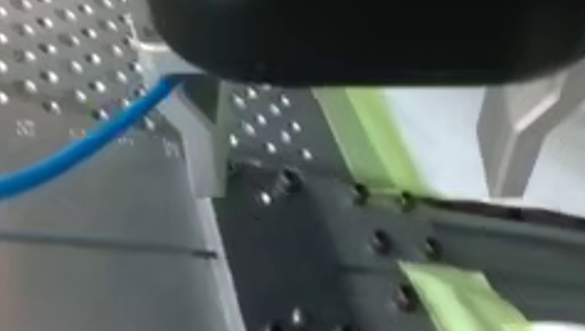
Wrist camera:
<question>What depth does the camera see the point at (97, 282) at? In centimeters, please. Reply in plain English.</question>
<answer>The depth is 25.0 centimetres.</answer>
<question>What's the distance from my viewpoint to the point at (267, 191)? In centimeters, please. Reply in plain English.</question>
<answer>About 31.9 centimetres from the camera.</answer>
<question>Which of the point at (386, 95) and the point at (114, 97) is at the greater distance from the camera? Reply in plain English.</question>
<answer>The point at (386, 95) is the farther one.</answer>
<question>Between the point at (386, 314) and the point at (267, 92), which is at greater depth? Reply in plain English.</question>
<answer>The point at (267, 92) is the more distant one.</answer>
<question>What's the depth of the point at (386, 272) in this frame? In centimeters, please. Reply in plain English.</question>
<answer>Estimated at 32.3 centimetres.</answer>
